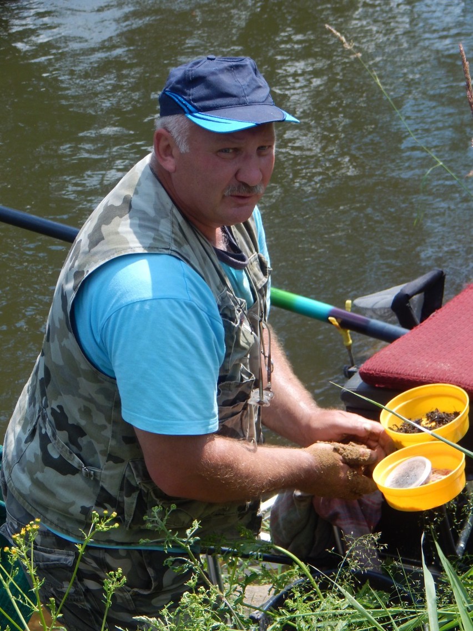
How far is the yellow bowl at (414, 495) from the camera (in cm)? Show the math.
Endpoints: (372, 476), (465, 476)
True size: about 14.9 cm
Apparent size = 465 - 372 = 93 px
Focal length: about 2010 px
Depth = focal length * true size / apparent size = 2010 * 14.9 / 93 = 322.0 cm
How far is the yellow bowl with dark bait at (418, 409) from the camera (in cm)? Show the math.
Endpoints: (380, 415), (469, 415)
True size: about 15.0 cm
Apparent size = 469 - 380 = 89 px
Depth = focal length * true size / apparent size = 2010 * 15.0 / 89 = 338.8 cm
